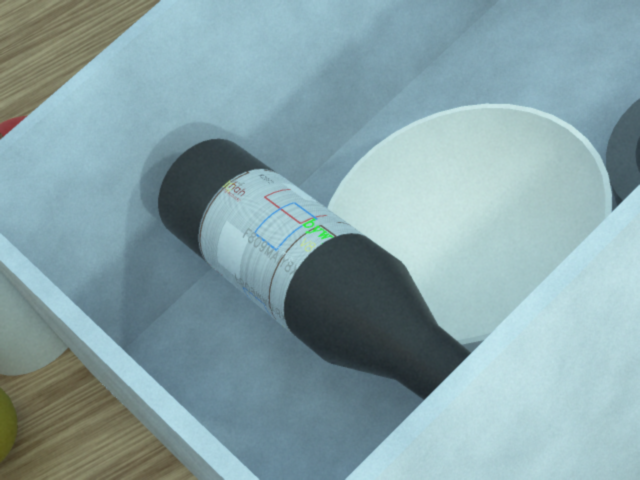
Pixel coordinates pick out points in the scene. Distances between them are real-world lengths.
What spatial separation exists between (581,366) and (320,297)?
13.1 cm

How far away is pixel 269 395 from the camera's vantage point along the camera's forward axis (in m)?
0.772

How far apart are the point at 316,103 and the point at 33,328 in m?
0.212

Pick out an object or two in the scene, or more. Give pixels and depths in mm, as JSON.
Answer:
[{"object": "bottle", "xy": [305, 266], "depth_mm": 662}]

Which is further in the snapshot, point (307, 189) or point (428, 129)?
point (307, 189)

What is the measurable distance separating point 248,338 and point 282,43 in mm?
168

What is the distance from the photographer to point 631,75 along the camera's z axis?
0.820 m

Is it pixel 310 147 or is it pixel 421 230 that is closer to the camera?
pixel 421 230

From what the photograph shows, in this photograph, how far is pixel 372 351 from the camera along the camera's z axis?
25.20 inches

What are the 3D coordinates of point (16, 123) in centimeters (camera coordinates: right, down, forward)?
(-19.0, -7.3, 88.1)

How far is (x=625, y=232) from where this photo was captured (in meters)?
0.553

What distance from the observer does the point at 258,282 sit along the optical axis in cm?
68.4

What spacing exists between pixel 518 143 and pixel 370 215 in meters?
0.091

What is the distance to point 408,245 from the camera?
787mm

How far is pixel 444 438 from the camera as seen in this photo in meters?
0.539

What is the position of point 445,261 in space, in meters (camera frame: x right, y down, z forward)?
(0.070, 0.012, 0.780)

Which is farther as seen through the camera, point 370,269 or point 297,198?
point 297,198

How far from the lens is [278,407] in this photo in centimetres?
76.5
